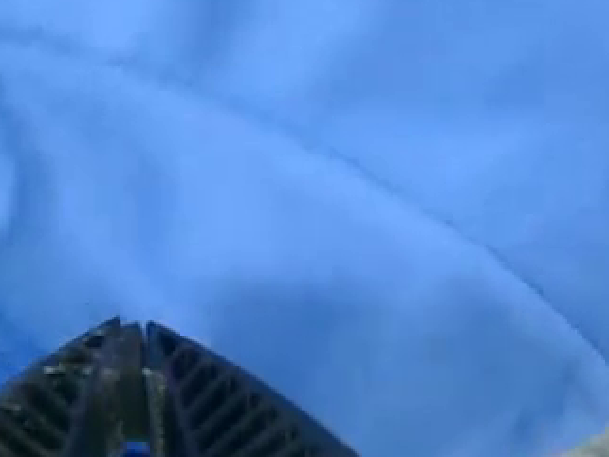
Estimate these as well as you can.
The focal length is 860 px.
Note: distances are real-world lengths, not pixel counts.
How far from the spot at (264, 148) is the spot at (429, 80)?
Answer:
2.9 centimeters
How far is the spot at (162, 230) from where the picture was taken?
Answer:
13.7 centimeters
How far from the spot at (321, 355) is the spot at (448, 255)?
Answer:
2.7 centimeters
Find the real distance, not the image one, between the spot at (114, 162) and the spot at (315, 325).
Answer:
4.3 centimeters
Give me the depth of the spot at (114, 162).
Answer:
13.3 centimeters
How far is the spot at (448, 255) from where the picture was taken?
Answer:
14.6 centimeters
